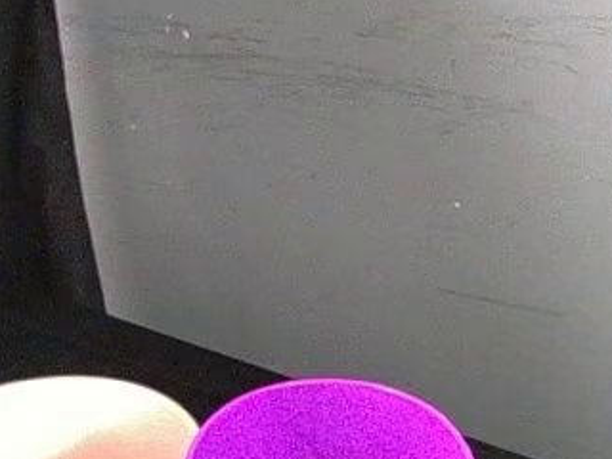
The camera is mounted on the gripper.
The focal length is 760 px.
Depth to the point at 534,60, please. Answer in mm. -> Approximately 656 mm
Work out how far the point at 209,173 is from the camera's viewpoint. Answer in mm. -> Approximately 875 mm
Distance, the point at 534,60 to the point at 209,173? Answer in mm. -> Approximately 387 mm
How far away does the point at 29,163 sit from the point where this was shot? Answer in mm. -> Approximately 870 mm
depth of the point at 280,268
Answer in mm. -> Approximately 863 mm
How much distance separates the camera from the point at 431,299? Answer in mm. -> Approximately 777 mm
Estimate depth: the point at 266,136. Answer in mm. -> Approximately 820 mm
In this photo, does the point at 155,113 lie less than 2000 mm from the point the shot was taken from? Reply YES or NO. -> YES
